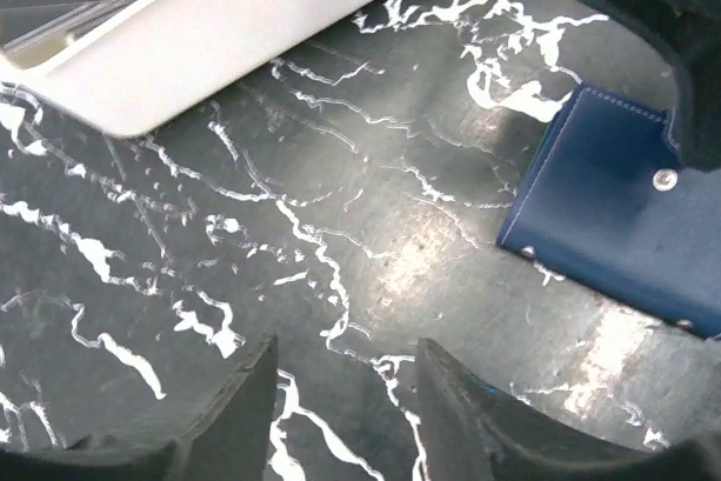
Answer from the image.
**Question:** Swiping the metal stud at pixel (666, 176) away from the gripper: right or left, from the camera's view?
**Answer:** right

**Question:** Looking at this photo's reflection in a mirror, which side of the picture is the metal stud on, right or left?
**Answer:** left

